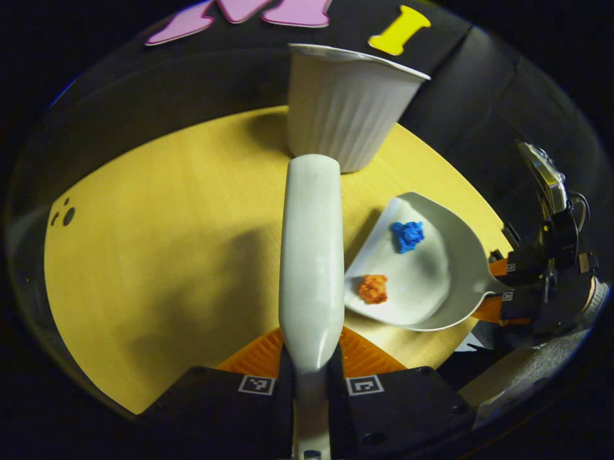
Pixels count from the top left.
Depth difference? point (x=194, y=177) vs. point (x=305, y=383).
A: 0.213 metres B: 0.144 metres C: 0.097 metres

A

Depth difference? point (x=246, y=181) vs. point (x=364, y=105).
A: 0.097 metres B: 0.166 metres

A

Depth difference? point (x=343, y=190) vs. point (x=214, y=319).
A: 0.126 metres B: 0.240 metres

A

How far do you reckon point (x=305, y=383) is from point (x=364, y=105)?
A: 0.032 metres B: 0.312 metres C: 0.147 metres D: 0.069 metres

B

